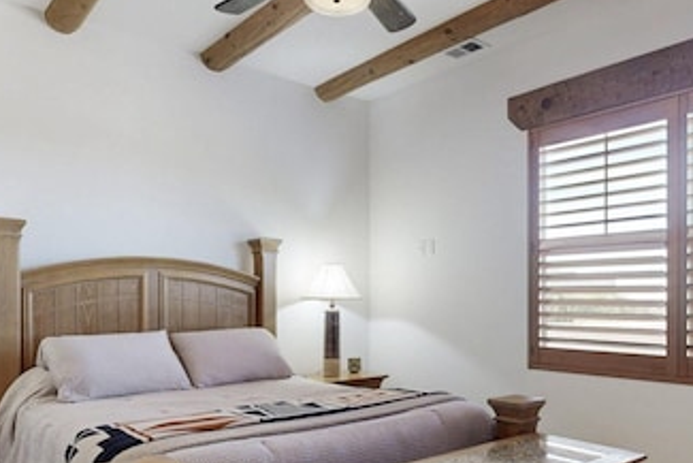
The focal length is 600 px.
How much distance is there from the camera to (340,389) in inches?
124

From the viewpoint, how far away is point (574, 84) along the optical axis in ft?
12.1

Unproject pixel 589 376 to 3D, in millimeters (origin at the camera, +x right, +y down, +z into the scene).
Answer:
(1423, 860, 3442)

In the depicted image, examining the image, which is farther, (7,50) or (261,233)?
(261,233)

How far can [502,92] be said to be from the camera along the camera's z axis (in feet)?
13.5

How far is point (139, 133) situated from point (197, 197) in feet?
1.78

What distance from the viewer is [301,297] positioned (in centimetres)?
459

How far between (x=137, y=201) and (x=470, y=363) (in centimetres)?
248

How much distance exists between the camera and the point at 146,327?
3709 mm

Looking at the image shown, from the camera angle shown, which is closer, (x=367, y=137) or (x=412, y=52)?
(x=412, y=52)

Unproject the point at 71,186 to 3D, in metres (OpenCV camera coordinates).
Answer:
(-1.65, -0.25, 3.64)

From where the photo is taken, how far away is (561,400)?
3.55 metres

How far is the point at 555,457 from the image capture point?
2.06m

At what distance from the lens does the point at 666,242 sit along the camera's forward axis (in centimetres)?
320

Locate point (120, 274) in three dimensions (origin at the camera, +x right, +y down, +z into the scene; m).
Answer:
(-1.39, 0.28, 3.67)

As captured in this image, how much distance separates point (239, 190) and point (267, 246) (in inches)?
17.9

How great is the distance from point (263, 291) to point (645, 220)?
2461 millimetres

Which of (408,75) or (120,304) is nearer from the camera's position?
(120,304)

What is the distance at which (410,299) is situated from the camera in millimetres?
4656

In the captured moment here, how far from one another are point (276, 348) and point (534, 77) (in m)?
2.37

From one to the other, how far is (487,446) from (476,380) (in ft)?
6.30
